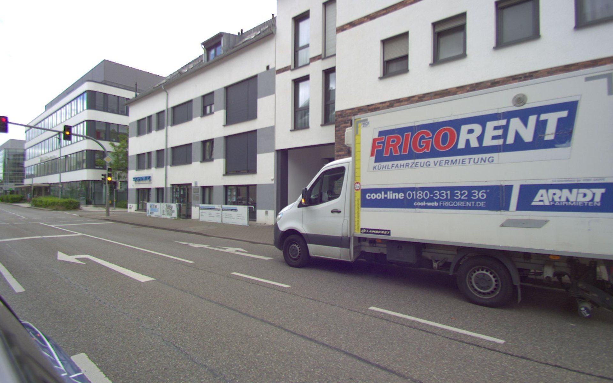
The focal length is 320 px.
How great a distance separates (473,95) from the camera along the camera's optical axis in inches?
176

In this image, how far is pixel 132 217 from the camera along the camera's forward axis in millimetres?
22085

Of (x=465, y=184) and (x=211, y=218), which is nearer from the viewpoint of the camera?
(x=465, y=184)

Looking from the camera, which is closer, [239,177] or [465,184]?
[465,184]

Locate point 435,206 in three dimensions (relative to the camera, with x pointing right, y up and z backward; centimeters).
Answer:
(199, -23, -475)

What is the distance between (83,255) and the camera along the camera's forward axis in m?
7.69

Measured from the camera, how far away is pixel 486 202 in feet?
14.2

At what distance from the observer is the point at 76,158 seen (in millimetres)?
43302

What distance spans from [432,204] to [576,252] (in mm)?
1711

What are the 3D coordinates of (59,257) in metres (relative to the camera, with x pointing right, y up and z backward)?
(-5.88, -1.57, -7.73)

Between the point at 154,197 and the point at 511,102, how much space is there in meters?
24.3

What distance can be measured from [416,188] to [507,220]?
1291 mm

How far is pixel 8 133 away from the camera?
1905cm

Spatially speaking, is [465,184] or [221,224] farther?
[221,224]

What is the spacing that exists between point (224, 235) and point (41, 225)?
462 inches

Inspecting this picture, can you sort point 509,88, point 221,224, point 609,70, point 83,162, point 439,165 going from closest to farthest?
point 609,70 < point 509,88 < point 439,165 < point 221,224 < point 83,162

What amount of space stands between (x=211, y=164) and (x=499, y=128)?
1677cm

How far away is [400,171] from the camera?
5.18 meters

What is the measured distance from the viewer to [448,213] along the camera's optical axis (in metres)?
4.65

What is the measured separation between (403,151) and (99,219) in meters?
22.5

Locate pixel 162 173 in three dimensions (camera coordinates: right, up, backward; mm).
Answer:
(-10166, 1182, -23261)

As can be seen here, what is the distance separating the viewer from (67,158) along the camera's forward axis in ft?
153

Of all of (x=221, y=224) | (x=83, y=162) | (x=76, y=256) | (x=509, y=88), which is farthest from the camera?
(x=83, y=162)
